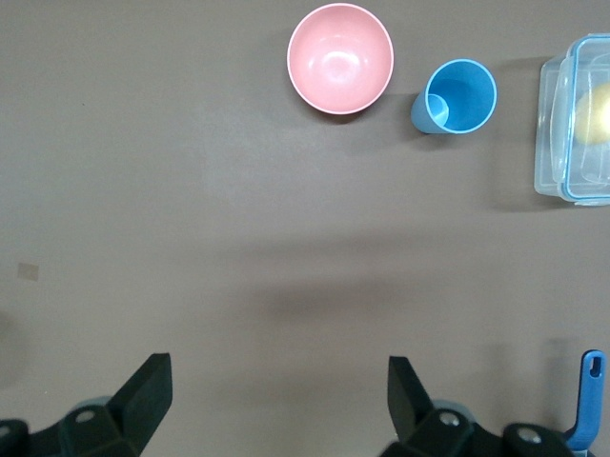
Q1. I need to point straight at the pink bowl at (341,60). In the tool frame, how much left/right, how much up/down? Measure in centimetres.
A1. Shift 6.1cm to the right and 25.0cm up.

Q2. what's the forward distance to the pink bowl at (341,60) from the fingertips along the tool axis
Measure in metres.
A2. 0.368m from the fingertips.

